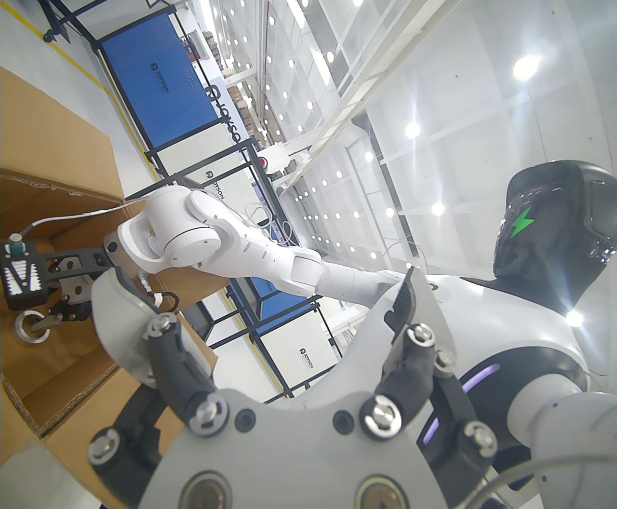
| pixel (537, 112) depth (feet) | 10.5 |
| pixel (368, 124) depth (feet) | 18.5 |
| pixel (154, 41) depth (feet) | 8.3 |
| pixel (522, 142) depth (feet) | 11.6 |
